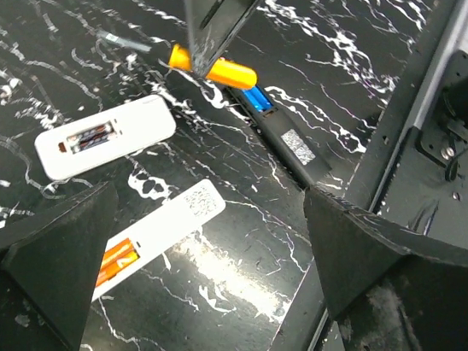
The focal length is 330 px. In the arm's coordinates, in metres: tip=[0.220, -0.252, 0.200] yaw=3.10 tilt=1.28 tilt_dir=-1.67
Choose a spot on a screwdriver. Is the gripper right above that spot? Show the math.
Screwdriver: pixel (234, 75)
Spot straight below the gripper: (174, 242)
Error right in the image ≈ 0.034 m
Error up in the image ≈ 0.122 m
Image right, in the arm's axes = (cos(yaw), sin(yaw)) = (cos(3.10), sin(3.10)) = (-0.999, 0.042)
Image up, in the arm's axes = (-sin(yaw), cos(yaw)) = (-0.042, -0.999)
Move = error right * image right + error up * image up = 0.034 * (-0.999, 0.042) + 0.122 * (-0.042, -0.999) = (-0.039, -0.120) m
Goal = tip + move = (0.220, -0.252) + (-0.039, -0.120) = (0.181, -0.372) m
Distance to move = sqrt((-0.039)^2 + (-0.120)^2) = 0.126 m
Lined up (within 0.02 m)? 0.126 >= 0.02, so no
